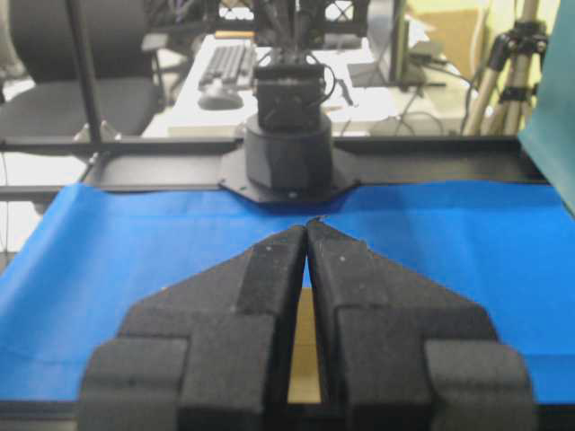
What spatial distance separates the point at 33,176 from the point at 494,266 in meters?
0.57

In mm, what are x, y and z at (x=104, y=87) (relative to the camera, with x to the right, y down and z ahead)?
(-601, -457, 1957)

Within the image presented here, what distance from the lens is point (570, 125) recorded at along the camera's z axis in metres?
0.56

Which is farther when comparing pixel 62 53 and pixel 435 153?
pixel 62 53

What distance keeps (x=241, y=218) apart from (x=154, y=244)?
0.09m

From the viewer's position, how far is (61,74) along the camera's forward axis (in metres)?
1.99

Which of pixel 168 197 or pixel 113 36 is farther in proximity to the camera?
pixel 113 36

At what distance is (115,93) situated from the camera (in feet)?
6.25

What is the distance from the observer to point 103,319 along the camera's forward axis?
0.46 m

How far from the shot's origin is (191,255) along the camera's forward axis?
20.78 inches

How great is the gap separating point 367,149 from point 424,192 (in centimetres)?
13.8

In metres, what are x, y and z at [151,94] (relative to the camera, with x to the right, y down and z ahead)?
(-0.434, -0.423, 1.913)

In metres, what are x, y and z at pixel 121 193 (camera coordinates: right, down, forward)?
(-0.179, -0.033, 0.645)

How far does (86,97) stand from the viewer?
0.71 meters

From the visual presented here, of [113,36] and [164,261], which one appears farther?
[113,36]

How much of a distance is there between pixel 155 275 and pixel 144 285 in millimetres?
16

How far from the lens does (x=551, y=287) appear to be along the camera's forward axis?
0.47 meters

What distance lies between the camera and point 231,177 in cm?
62.8

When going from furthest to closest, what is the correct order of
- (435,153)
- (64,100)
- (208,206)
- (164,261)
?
(64,100) → (435,153) → (208,206) → (164,261)

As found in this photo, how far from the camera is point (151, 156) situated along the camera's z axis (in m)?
0.72

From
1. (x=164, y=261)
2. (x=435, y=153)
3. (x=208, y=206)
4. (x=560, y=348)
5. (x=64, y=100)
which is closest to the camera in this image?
(x=560, y=348)

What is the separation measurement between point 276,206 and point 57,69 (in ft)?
5.43

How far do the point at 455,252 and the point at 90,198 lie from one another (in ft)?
1.22
